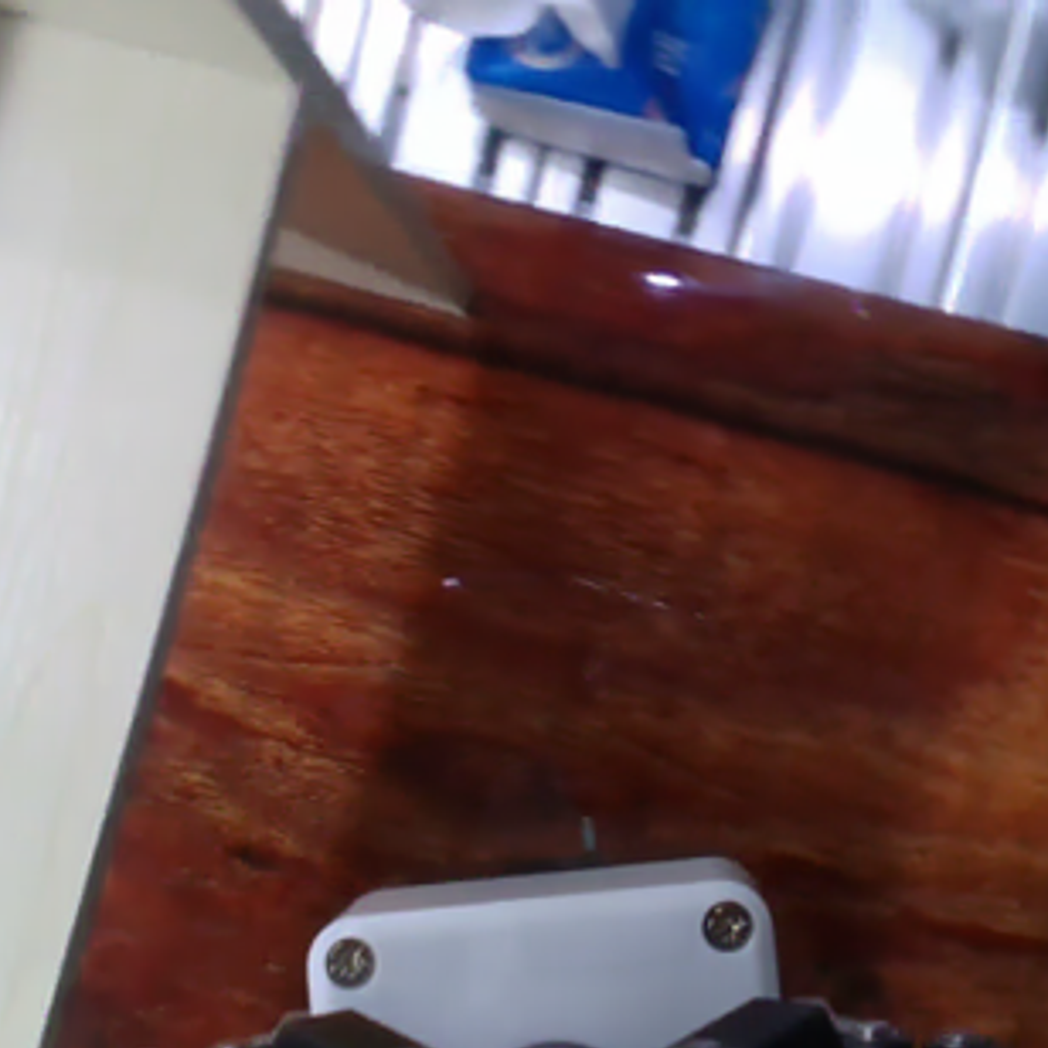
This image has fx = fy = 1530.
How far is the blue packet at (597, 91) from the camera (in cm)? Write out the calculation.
Physical span ~ 9.6 cm
Endpoints: (474, 91), (740, 91)
Apparent span = 740 - 474 = 266 px
Depth = focal length * physical span / apparent span = 1530 * 9.6 / 266 = 55.2 cm
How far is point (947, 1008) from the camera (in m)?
0.575
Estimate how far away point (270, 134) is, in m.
0.328
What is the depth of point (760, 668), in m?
0.579
